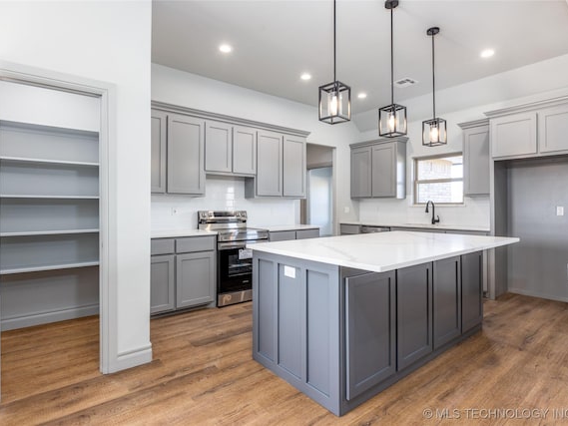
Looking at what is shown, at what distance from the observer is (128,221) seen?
251cm

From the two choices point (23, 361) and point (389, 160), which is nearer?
point (23, 361)

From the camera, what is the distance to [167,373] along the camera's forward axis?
2440mm

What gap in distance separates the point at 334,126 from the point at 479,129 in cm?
239

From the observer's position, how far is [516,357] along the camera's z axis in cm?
263

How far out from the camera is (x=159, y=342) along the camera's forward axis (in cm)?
299

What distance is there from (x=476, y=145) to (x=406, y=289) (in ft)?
10.9

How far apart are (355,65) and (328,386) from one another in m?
3.68

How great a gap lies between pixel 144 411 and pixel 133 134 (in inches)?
74.9

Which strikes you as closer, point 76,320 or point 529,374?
point 529,374

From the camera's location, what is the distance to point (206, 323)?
11.4 ft

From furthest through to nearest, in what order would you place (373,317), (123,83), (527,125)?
(527,125) → (123,83) → (373,317)

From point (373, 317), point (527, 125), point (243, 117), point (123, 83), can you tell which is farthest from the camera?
point (243, 117)

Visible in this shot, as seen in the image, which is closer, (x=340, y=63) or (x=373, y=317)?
(x=373, y=317)

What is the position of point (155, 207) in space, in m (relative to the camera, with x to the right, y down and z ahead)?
(-1.63, -0.08, 4.18)

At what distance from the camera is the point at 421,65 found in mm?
4135

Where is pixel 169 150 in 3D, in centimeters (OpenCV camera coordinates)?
(-138, -75, 396)

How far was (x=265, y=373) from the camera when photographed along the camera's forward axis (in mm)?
2433

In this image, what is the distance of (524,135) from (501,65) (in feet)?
3.07

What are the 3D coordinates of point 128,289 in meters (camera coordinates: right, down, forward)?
(-1.19, 0.59, 2.53)

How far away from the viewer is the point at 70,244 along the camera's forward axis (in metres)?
3.66

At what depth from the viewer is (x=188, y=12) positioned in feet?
9.97

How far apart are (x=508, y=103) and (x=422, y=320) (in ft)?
12.5
